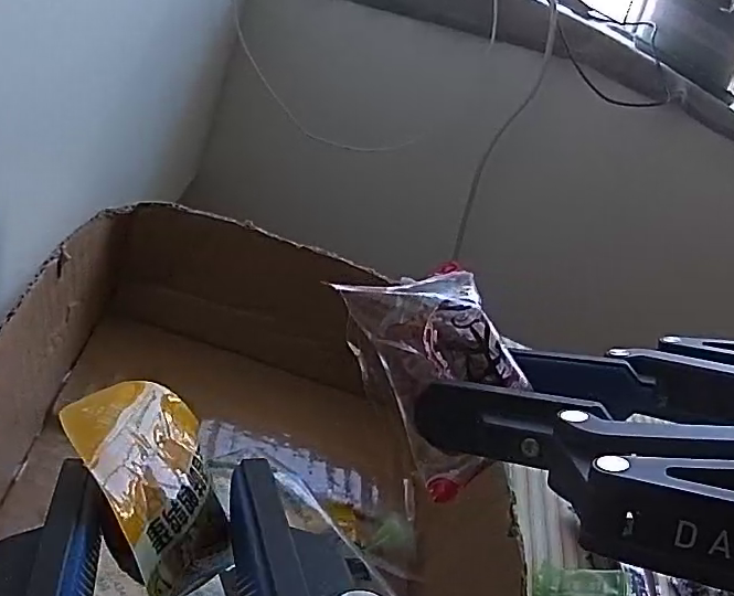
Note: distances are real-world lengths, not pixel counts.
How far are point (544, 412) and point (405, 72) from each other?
22.76 inches

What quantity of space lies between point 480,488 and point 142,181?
0.371m

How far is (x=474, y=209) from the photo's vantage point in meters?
0.747

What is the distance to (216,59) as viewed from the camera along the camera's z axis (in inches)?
23.67

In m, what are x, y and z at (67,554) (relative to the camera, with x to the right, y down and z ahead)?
(-0.040, 0.036, 0.082)

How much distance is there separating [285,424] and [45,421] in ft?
0.334

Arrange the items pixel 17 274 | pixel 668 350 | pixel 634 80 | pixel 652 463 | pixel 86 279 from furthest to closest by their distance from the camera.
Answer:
pixel 634 80
pixel 17 274
pixel 86 279
pixel 668 350
pixel 652 463

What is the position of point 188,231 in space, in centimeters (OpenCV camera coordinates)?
(-7.6, -2.9, 28.5)

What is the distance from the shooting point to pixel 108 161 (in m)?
0.389

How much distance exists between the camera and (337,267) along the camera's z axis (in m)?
0.297

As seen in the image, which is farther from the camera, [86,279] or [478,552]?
[86,279]

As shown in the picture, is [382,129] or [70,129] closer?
[70,129]

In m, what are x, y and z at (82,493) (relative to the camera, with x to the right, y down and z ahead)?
(-0.043, 0.031, 0.096)

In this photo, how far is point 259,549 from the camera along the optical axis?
9.2 cm

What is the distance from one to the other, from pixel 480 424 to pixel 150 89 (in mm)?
352

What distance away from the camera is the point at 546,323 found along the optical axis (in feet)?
2.646

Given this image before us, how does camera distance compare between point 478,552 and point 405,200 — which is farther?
point 405,200

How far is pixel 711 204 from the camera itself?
28.79 inches

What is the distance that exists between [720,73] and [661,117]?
0.379 ft

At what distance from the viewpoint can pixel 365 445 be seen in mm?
298

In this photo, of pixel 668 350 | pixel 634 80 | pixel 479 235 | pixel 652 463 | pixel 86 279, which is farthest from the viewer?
pixel 479 235

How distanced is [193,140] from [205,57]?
0.105 m

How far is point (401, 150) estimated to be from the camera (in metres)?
0.721
